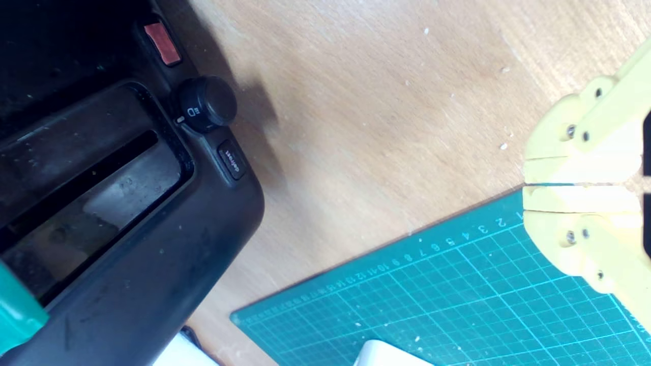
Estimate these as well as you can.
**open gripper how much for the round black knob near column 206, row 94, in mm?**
About 39 mm

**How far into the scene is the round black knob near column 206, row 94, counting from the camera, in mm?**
About 259 mm

